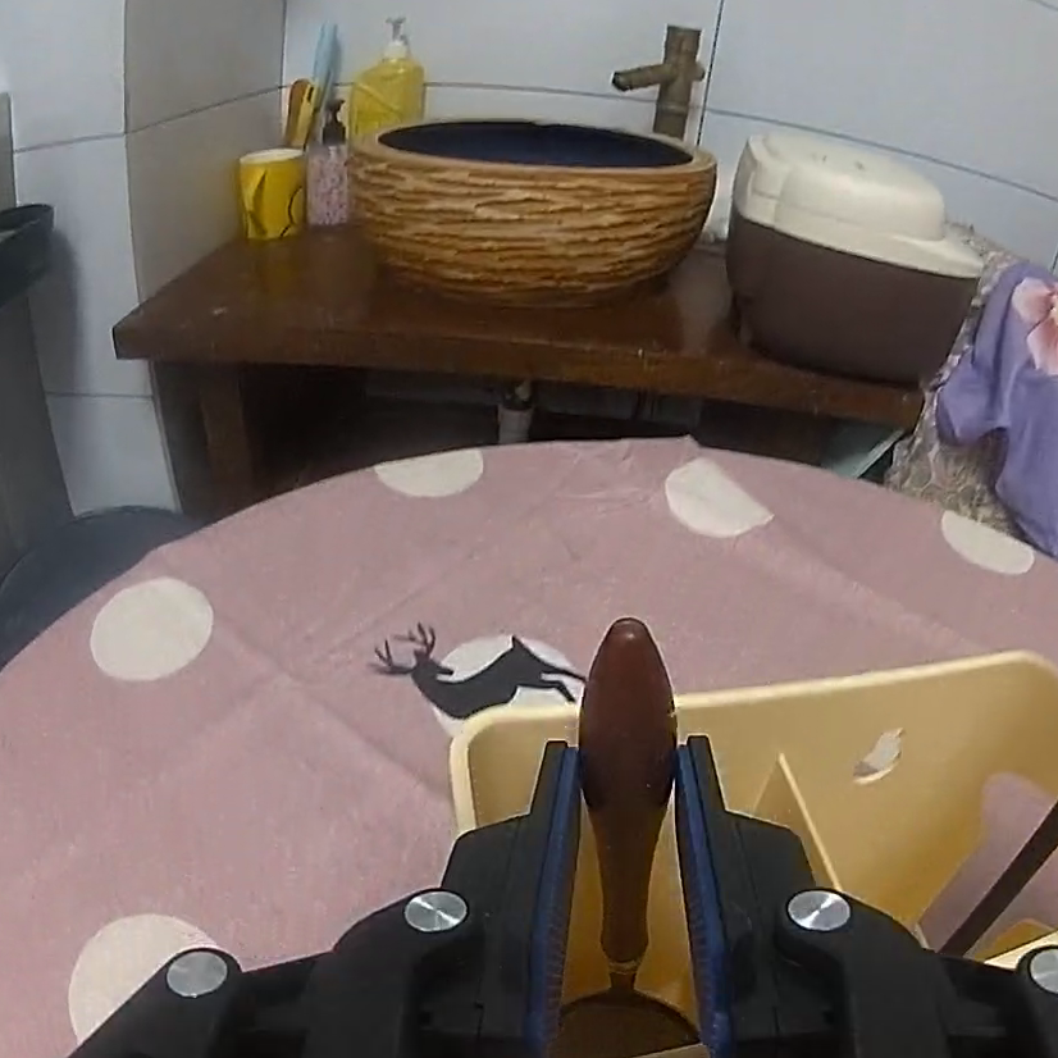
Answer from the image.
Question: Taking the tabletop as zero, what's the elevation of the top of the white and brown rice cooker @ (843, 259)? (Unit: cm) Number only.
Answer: 18.3

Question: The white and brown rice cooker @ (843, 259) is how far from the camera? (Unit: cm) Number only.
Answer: 58.6

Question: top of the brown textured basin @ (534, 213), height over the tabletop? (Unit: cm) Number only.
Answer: 14.2

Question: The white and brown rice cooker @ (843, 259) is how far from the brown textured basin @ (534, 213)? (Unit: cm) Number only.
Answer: 26.1

